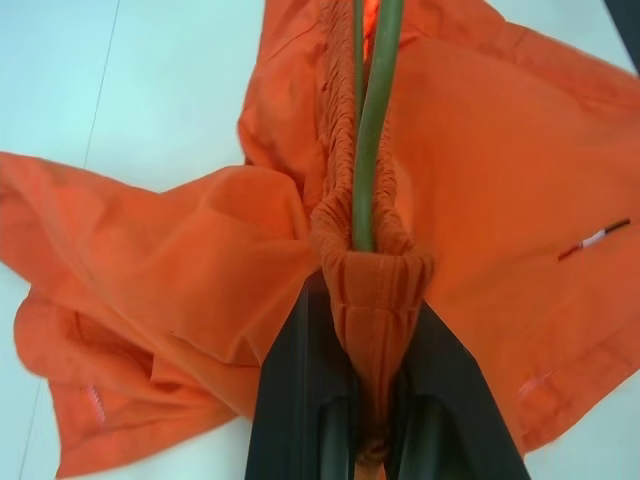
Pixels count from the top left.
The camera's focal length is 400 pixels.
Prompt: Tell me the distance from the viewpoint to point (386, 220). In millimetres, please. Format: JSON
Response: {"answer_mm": 67}

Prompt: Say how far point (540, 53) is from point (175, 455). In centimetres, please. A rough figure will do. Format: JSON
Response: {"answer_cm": 29}

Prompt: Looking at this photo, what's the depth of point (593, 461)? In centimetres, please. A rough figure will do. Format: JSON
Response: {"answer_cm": 17}

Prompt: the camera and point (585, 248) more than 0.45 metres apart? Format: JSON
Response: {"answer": false}

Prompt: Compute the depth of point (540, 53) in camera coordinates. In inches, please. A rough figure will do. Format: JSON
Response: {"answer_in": 9}

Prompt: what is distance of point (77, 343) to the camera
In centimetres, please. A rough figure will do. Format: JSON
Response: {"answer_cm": 20}

